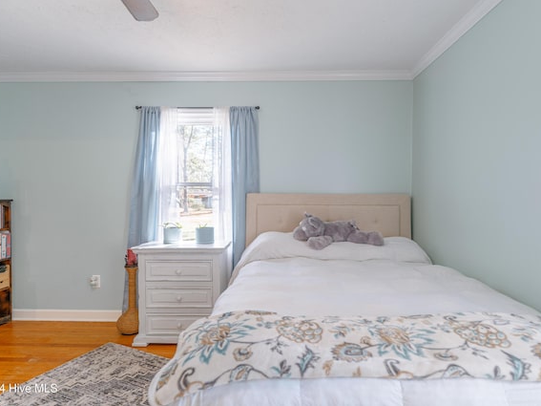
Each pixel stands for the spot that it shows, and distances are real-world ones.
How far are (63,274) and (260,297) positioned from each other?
2.71 metres

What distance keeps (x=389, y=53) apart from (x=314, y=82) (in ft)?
2.43

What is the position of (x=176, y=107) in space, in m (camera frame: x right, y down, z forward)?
(-0.93, -0.94, 3.40)

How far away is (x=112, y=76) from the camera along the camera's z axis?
11.1ft

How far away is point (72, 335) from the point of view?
304cm

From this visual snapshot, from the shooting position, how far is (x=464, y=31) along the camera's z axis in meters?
2.30

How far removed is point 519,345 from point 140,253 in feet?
8.65

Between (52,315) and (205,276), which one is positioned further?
(52,315)

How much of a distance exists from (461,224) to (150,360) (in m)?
2.46

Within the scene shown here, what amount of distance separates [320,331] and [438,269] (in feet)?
4.94

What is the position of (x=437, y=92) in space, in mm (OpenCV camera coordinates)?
(1341, -889, 2741)

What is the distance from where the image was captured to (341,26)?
93.8 inches

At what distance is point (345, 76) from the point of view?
10.8ft

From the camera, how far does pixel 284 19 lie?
230cm

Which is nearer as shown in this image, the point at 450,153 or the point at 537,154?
the point at 537,154

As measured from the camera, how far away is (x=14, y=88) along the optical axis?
345 centimetres

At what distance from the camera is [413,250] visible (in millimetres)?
2744

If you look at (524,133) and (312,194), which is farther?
(312,194)

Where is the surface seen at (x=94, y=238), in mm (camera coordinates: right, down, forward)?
(-1743, 350, 3443)

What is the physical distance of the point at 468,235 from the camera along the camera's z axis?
2275 mm

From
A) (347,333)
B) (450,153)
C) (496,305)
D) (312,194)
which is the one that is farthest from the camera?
(312,194)

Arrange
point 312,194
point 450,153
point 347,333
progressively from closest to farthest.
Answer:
point 347,333 < point 450,153 < point 312,194

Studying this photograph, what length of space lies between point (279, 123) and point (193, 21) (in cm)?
127
